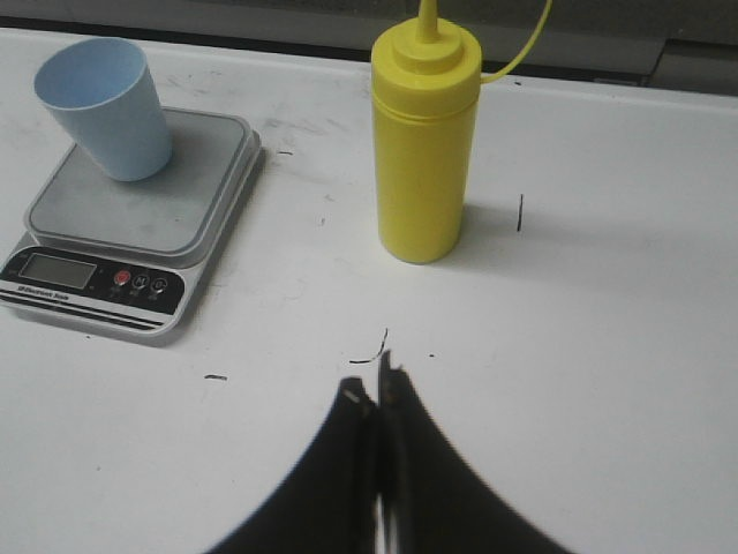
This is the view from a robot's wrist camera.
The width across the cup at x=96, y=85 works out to 0.064 m.
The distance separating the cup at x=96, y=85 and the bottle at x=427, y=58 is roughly 0.261 m.
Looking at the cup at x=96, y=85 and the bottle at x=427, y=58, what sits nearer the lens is the bottle.
